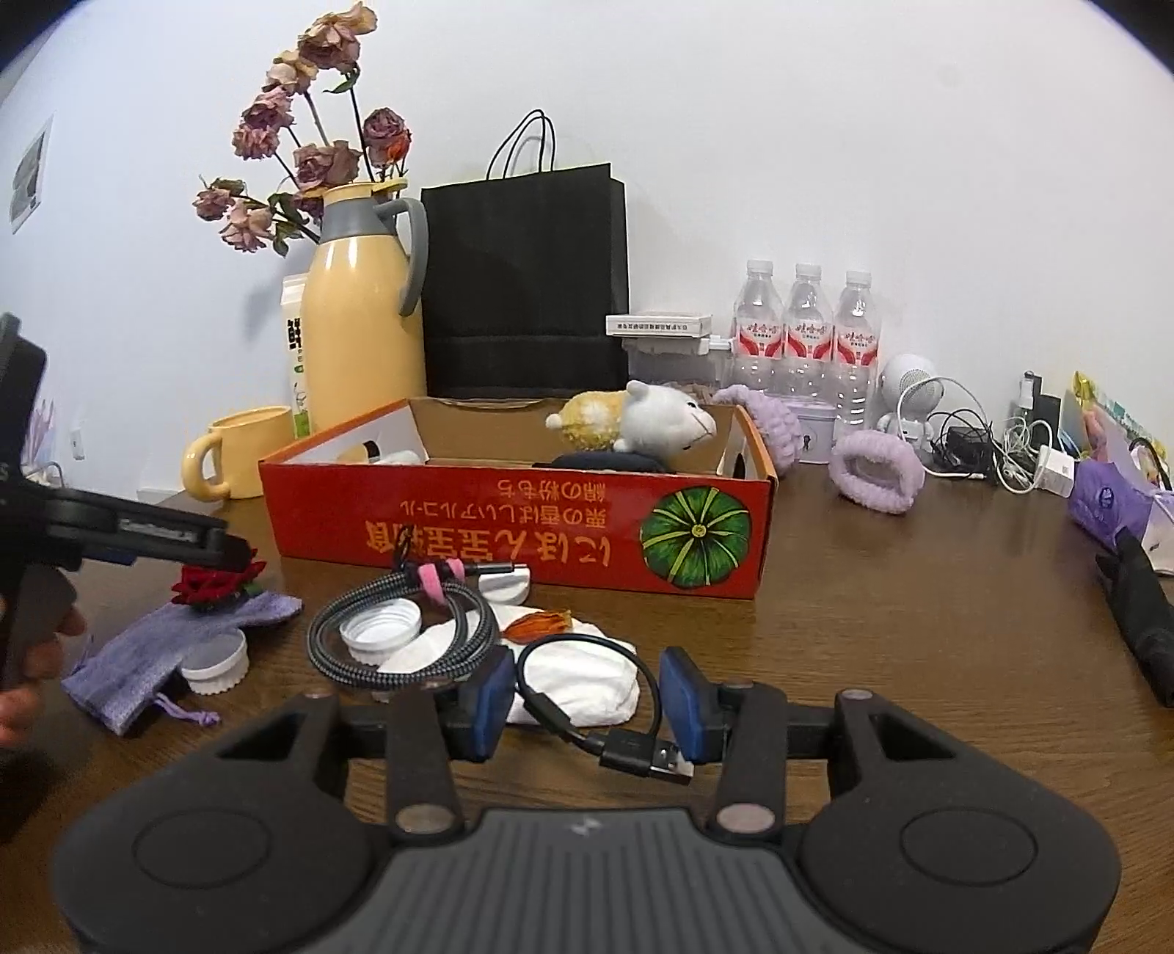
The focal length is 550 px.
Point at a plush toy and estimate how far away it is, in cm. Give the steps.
Location: (658, 422)
Endpoints: (627, 452), (636, 381)
Size in pixels = √((636 − 627)² + (452 − 381)²) = 72 px
True size ≈ 4.7 cm
Depth = focal length × true size / size in pixels = 550 × 4.7 / 72 = 35.9 cm
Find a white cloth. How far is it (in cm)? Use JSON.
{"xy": [593, 684], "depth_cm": 21.2}
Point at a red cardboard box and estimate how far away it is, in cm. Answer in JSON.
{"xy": [687, 531], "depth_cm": 28.7}
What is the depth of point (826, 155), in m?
0.528
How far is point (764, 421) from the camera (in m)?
0.479
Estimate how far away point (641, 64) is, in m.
0.527
